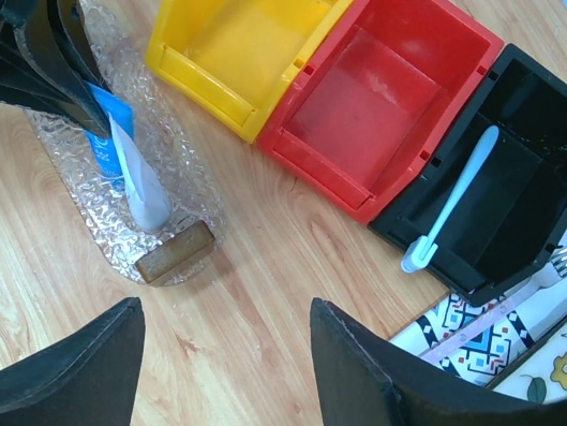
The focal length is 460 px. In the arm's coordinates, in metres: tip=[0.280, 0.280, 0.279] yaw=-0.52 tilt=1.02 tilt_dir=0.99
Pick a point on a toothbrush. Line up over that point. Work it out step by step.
Toothbrush: pixel (423, 247)
Spot straight below the gripper: (195, 318)
Offset right in the image ≈ 0.183 m
Offset up in the image ≈ 0.054 m
Image right, in the arm's axes = (cos(yaw), sin(yaw)) = (cos(-0.52), sin(-0.52)) = (0.868, -0.497)
Image up, in the arm's axes = (-sin(yaw), cos(yaw)) = (0.497, 0.868)
Move = offset right × image right + offset up × image up = 0.183 × (0.868, -0.497) + 0.054 × (0.497, 0.868) = (0.186, -0.044) m
Target = tip + move = (0.280, 0.280) + (0.186, -0.044) = (0.466, 0.236) m
Distance to move = √(0.186² + (-0.044)²) = 0.191 m
Lined up already (within 0.02 m)? 0.191 ≥ 0.02, so no
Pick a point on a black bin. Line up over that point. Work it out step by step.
Black bin: pixel (558, 140)
Spot straight below the gripper: (195, 318)
Offset right in the image ≈ 0.326 m
Offset up in the image ≈ 0.157 m
Image right, in the arm's axes = (cos(yaw), sin(yaw)) = (cos(-0.52), sin(-0.52)) = (0.868, -0.497)
Image up, in the arm's axes = (-sin(yaw), cos(yaw)) = (0.497, 0.868)
Move = offset right × image right + offset up × image up = 0.326 × (0.868, -0.497) + 0.157 × (0.497, 0.868) = (0.361, -0.026) m
Target = tip + move = (0.280, 0.280) + (0.361, -0.026) = (0.641, 0.254) m
Distance to move = √(0.361² + (-0.026)²) = 0.362 m
Lined up already (within 0.02 m)? 0.362 ≥ 0.02, so no
